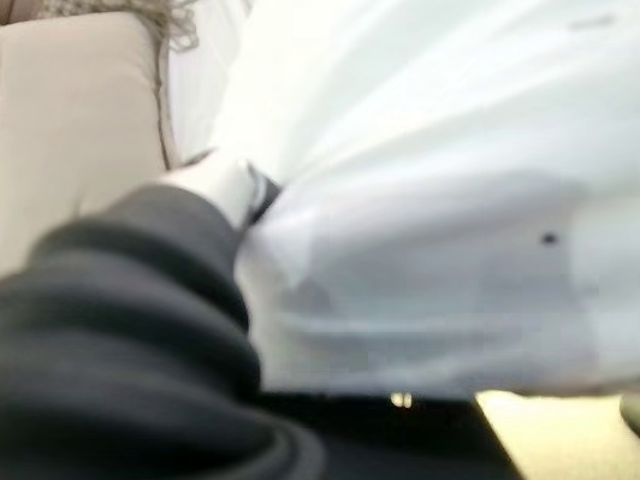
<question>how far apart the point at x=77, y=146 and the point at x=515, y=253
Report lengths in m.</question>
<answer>roughly 0.787m</answer>
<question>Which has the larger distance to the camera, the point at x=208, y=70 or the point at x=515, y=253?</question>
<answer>the point at x=208, y=70</answer>
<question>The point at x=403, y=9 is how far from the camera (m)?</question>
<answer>roughly 0.111m</answer>
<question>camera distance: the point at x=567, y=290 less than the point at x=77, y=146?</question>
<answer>yep</answer>
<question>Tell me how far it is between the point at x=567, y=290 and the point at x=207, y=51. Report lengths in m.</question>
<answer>roughly 0.794m</answer>
